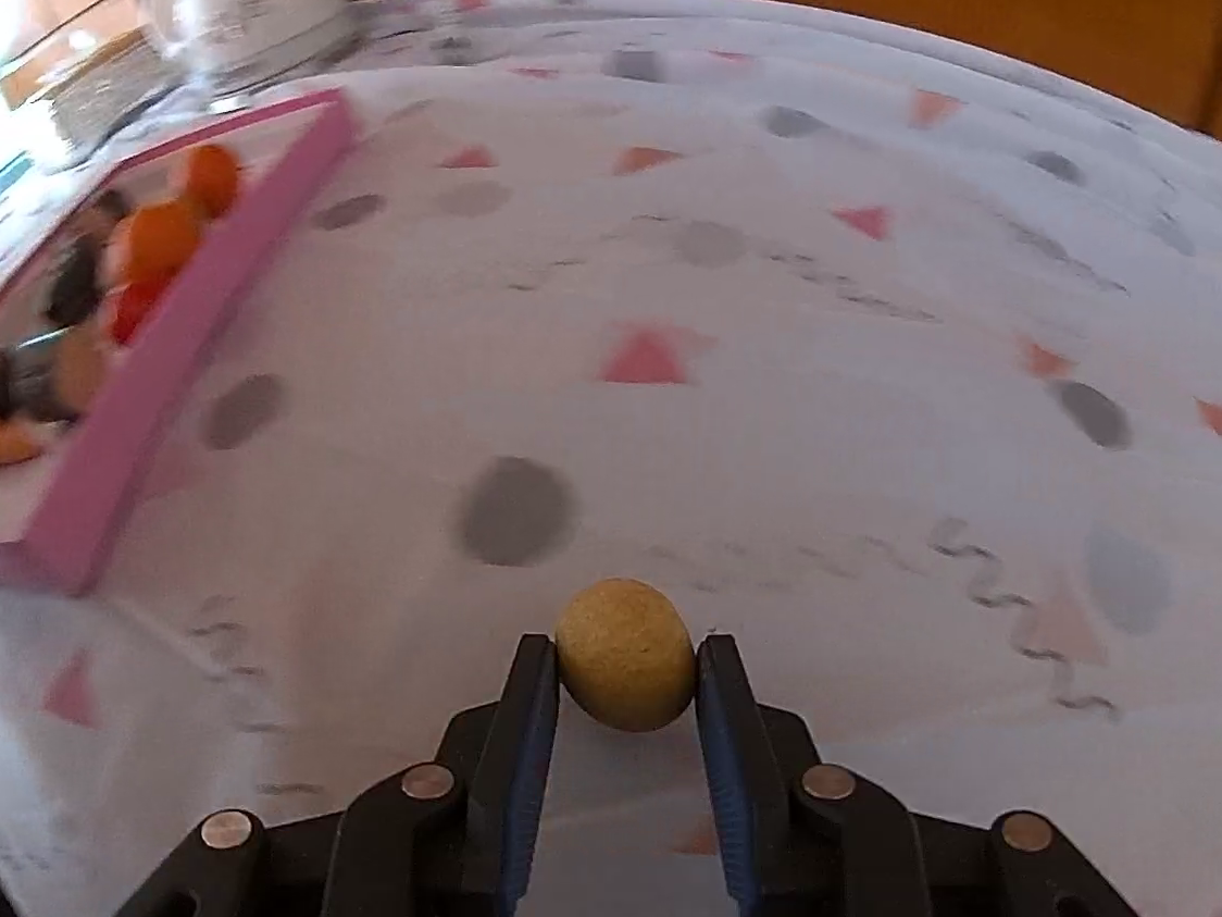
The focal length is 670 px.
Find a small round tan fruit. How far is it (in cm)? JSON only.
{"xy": [624, 655], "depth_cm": 11.3}
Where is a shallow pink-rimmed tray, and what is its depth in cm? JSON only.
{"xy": [147, 381], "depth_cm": 17.9}
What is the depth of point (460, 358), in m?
0.201
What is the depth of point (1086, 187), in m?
0.251
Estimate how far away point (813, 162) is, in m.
0.272
